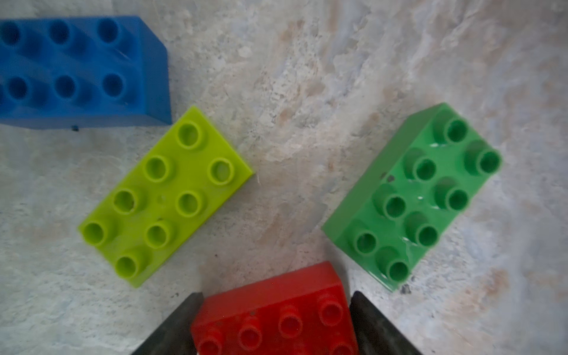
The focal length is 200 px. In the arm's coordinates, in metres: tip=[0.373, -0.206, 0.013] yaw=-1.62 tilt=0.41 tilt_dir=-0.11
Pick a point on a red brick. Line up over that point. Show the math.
Red brick: pixel (277, 310)
Spot straight below the gripper: (276, 298)
Gap right in the image ~ 0.000 m
Gap up in the image ~ 0.008 m, ignoring height (the point only appears below the landing spot because of the viewpoint)
Image right, in the arm's axes = (cos(yaw), sin(yaw)) = (cos(-1.62), sin(-1.62)) = (-0.049, -0.999)
Image up, in the arm's axes = (-sin(yaw), cos(yaw)) = (0.999, -0.049)
Move = gap right * image right + gap up * image up = 0.000 * (-0.049, -0.999) + 0.008 * (0.999, -0.049) = (0.008, 0.000) m
Target = tip + move = (0.373, -0.206) + (0.008, 0.000) = (0.381, -0.206) m
Distance to move = sqrt(0.008**2 + 0.000**2) = 0.008 m
Lined up to begin with (within 0.02 m)? 0.008 < 0.02, so yes
